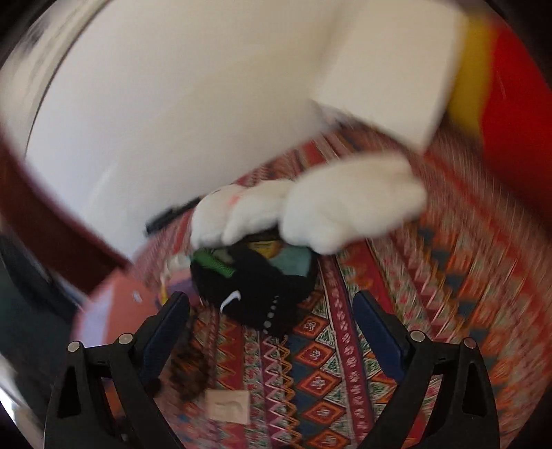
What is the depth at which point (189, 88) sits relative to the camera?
55.6cm

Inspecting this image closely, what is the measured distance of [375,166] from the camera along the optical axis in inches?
11.81

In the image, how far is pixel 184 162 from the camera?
711 mm

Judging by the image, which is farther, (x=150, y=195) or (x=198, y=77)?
(x=150, y=195)

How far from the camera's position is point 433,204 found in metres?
0.301

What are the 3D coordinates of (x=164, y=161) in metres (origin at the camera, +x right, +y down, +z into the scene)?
(-0.358, -0.239, 0.693)

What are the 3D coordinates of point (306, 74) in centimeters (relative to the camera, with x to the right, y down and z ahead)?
(6.6, -44.0, 57.6)

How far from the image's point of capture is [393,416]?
4.2 cm

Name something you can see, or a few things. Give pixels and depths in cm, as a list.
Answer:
- plush [310, 214]: 33.5 cm
- cloth [431, 276]: 25.0 cm
- card [227, 406]: 28.3 cm

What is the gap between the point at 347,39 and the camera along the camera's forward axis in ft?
1.470

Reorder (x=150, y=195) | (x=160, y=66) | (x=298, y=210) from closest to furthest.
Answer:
(x=298, y=210) → (x=160, y=66) → (x=150, y=195)

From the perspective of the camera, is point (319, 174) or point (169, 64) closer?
point (319, 174)

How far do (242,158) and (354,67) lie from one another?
1.369ft

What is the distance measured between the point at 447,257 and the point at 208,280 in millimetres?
341

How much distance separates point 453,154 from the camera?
322 millimetres

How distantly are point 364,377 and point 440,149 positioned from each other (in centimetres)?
36.2

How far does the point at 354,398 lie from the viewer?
217 millimetres

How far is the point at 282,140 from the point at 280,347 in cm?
59.4
